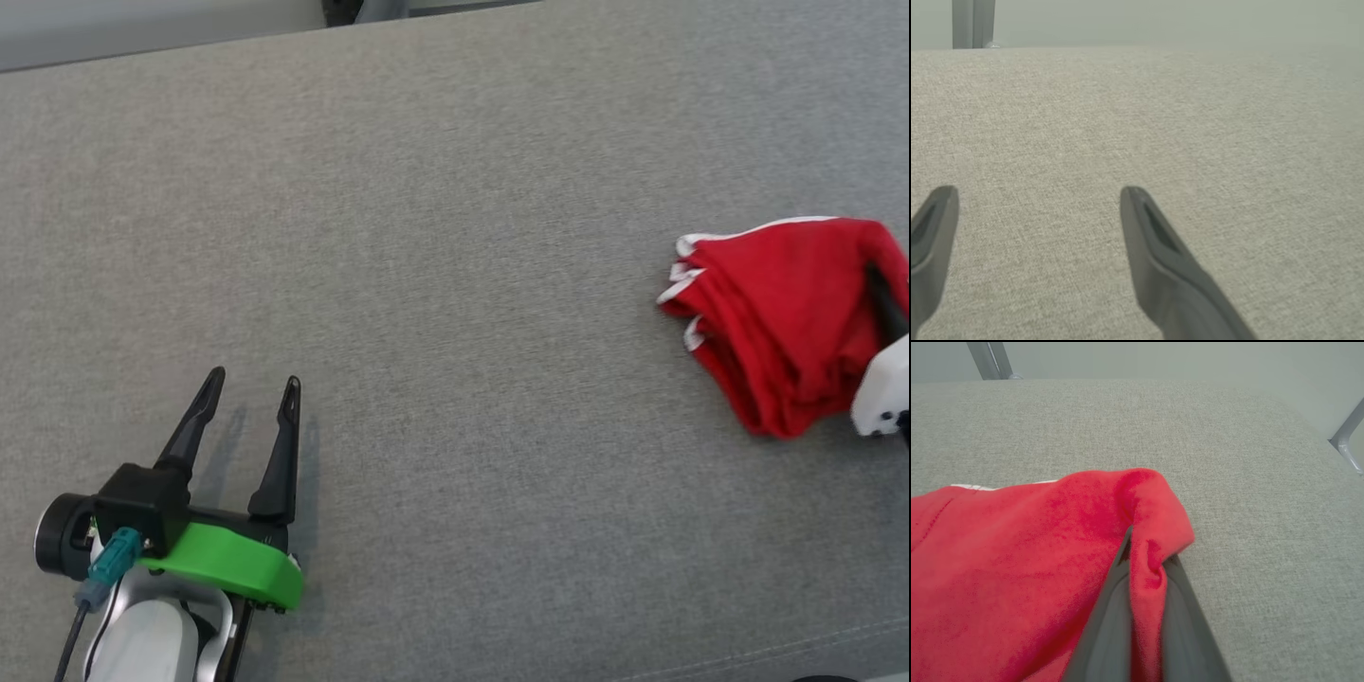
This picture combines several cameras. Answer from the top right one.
Given the point at (1297, 94) and the point at (1255, 319), return the one farther from the camera. Return JSON.
Answer:
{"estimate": "point at (1297, 94)"}
Distance of the point at (1232, 80) from the lens in mm? Return JSON.
Answer:
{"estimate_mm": 385}
The point at (1304, 76) vs the point at (1107, 256), which is nearer the lens? Return JSON.
Answer:
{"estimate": "point at (1107, 256)"}
Which is nearer to the camera, would you say: the point at (1079, 223) or the point at (1323, 244)? Return JSON.
Answer:
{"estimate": "point at (1079, 223)"}
